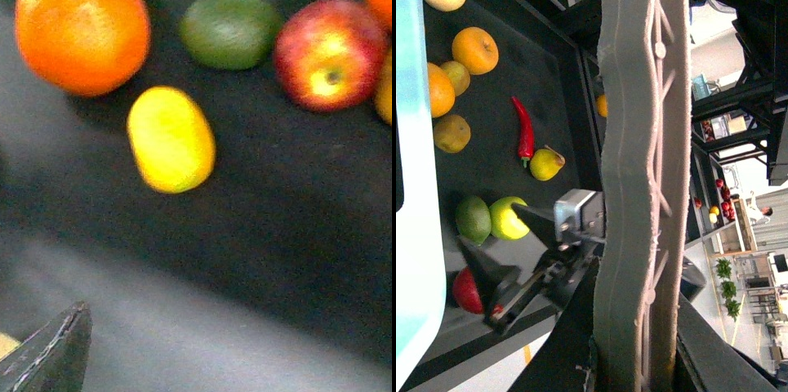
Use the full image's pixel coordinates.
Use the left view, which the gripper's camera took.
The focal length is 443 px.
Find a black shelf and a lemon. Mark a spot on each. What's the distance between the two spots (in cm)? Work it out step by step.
Black shelf: pixel (320, 237), depth ≈ 32.5 cm
Lemon: pixel (172, 138), depth ≈ 30.1 cm
Difference across the image ≈ 12.6 cm
Depth difference = 32.5 - 30.1 = 2.4 cm
Straight-line distance = √(difference across the image² + depth difference²) = √(12.6² + 2.4²) = 12.8 cm
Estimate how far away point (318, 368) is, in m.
0.290
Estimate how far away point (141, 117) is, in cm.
30.5
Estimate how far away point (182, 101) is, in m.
0.314
